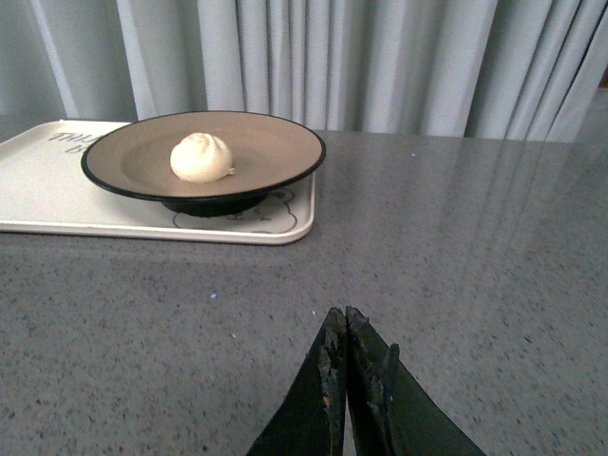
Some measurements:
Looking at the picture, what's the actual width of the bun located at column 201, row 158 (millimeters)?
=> 57 mm
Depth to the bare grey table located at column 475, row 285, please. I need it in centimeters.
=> 28.4 cm
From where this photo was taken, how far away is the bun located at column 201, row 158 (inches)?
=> 13.6 in
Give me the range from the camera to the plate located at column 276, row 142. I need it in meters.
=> 0.421 m
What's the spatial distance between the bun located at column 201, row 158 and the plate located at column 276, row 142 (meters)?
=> 0.104 m
